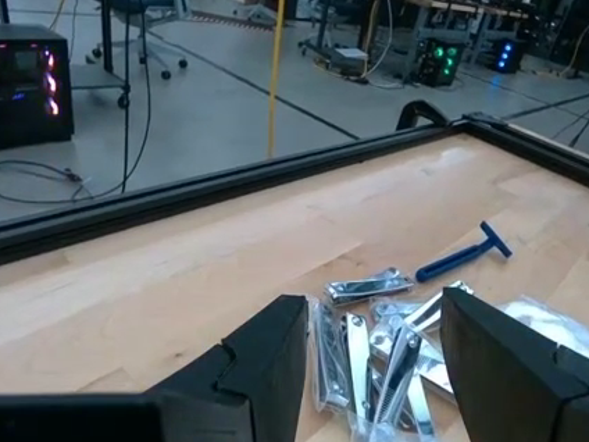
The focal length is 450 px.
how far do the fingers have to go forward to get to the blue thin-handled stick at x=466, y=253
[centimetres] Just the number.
26.6
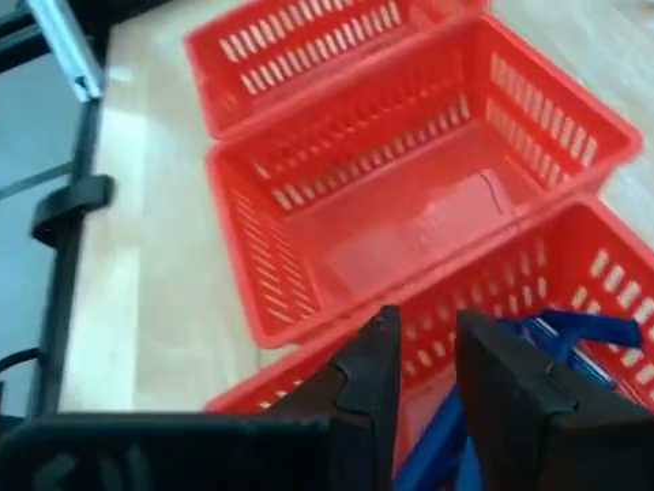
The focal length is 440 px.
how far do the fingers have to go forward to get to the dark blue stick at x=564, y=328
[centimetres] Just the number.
5.5
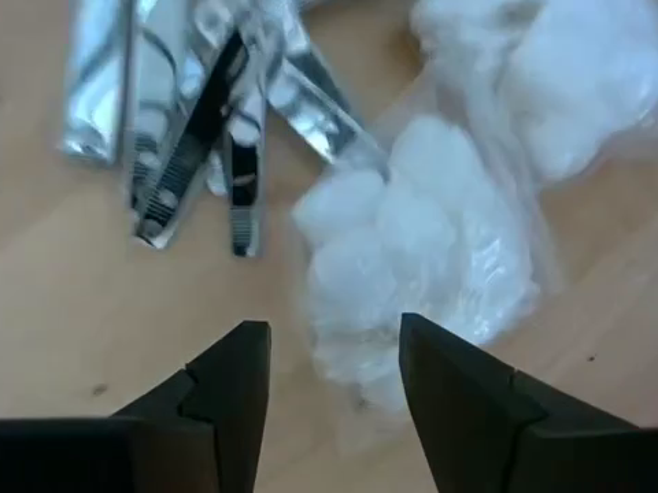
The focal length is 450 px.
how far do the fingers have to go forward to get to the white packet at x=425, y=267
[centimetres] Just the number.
2.9
